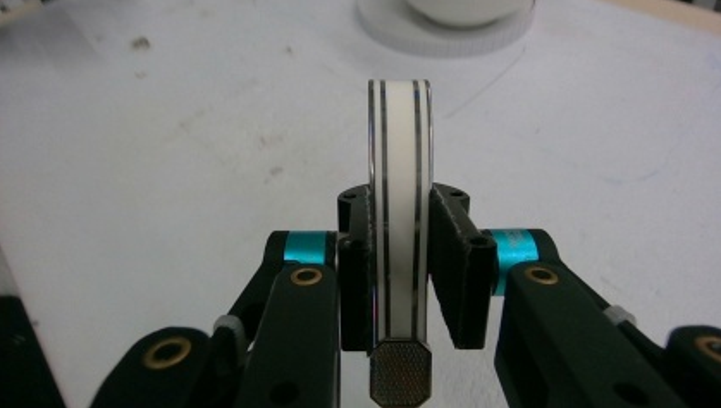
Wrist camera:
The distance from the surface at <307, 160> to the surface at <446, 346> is 6.0 inches.
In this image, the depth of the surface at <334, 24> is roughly 14.2 inches.
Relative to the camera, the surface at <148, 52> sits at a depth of 14.2 inches.
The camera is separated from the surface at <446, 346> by 7.4 inches.
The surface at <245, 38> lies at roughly 14.2 inches from the camera.
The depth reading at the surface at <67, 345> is 7.9 inches.
